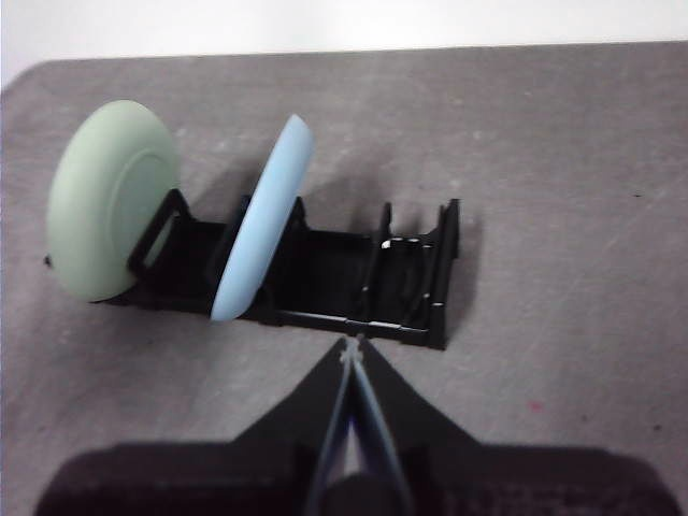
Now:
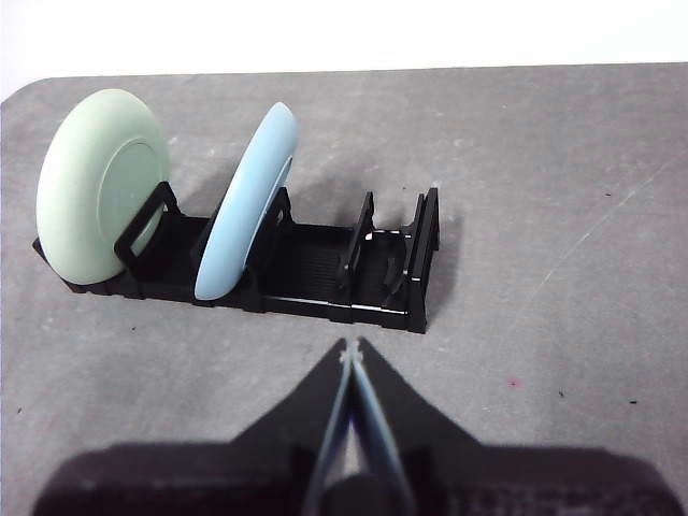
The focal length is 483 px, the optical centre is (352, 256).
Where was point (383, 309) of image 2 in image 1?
[402, 326]
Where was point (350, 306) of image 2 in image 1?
[369, 323]
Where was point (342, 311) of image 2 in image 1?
[360, 327]
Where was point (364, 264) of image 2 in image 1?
[382, 275]
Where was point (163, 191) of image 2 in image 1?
[174, 200]
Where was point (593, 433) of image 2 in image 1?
hidden
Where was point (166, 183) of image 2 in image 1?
[176, 191]
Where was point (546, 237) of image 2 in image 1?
[571, 244]
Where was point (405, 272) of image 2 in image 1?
[426, 294]
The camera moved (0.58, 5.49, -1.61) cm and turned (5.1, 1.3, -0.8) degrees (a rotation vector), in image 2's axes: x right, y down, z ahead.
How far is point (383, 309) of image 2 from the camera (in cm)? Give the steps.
Match in image 1: (402, 326)
Lens distortion: small
With the camera's turn undone = (402, 326) rotated by (-5.1, -1.3, 0.8) degrees = (390, 371)
Parallax in y = 371 - 309 = 62 px
Pixels from centre = 371 - 256 = 115 px
Depth = (focal length * move down - pixels from centre * move ahead) / parallax = (483 * 5.49 - 115 * (-1.61)) / 62 = (2651.67 - (-185.15)) / 62 = 2836.82 / 62 = 45.8 cm
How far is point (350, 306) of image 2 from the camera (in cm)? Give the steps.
Match in image 1: (369, 323)
Lens distortion: small
With the camera's turn undone = (369, 323) rotated by (-5.1, -1.3, 0.8) degrees = (357, 368)
Parallax in y = 368 - 306 = 62 px
Pixels from centre = 368 - 256 = 112 px
Depth = (focal length * move down - pixels from centre * move ahead) / parallax = (483 * 5.49 - 112 * (-1.61)) / 62 = (2651.67 - (-180.32)) / 62 = 2831.99 / 62 = 45.7 cm
